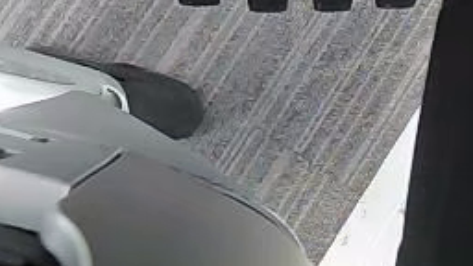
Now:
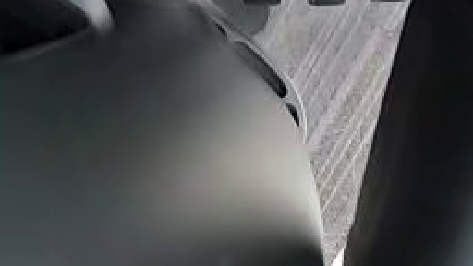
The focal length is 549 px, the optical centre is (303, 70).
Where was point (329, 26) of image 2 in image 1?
[250, 144]
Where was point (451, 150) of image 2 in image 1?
on the gripper
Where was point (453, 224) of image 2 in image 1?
on the gripper
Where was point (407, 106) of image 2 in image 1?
on the gripper
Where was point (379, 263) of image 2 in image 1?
on the gripper
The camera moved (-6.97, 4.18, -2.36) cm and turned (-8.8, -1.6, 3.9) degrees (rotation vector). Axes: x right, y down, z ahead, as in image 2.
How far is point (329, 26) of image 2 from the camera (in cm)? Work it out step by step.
In image 1: (250, 144)
Lens distortion: small
Without the rotation = (250, 144) rotated by (8.8, 1.6, -3.9) degrees = (268, 62)
Parallax in x = 268 - 329 = -61 px
Pixels from centre = 268 - 303 = -35 px
Depth = (focal length * move right - pixels from centre * move ahead) / parallax = (549 * (-6.97) - (-35) * (-2.36)) / (-61) = (-3826.53 - 82.6) / (-61) = -3909.13 / (-61) = 64.1 cm
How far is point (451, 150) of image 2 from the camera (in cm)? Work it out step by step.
In image 1: it moves with the camera, so can't triangulate
Depth by eye ≈ 5.5 cm
